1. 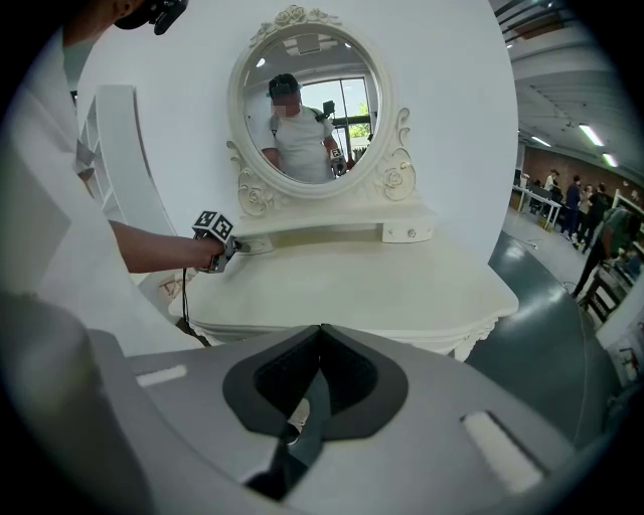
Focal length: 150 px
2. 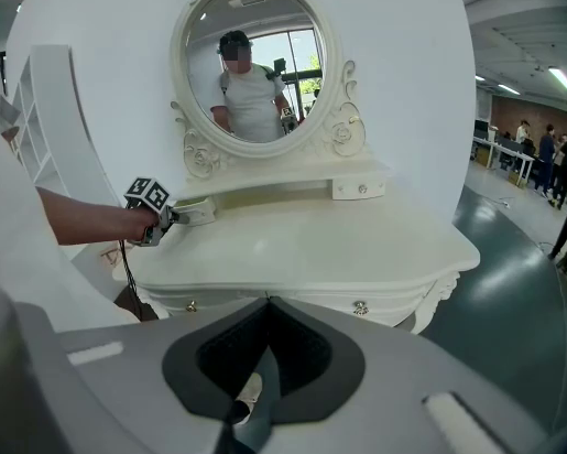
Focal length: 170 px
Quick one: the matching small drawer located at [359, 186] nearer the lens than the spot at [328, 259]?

no

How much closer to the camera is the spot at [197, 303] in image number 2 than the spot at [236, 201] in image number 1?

223 millimetres

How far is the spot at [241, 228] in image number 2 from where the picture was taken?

475 millimetres

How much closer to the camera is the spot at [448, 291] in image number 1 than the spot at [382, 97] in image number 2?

144 millimetres

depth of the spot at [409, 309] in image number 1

275 millimetres

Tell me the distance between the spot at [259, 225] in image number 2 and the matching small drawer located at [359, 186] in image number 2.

326 millimetres

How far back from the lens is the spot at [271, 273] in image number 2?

330 millimetres

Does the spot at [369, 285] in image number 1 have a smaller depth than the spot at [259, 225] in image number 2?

yes

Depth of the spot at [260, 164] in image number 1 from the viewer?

478 millimetres

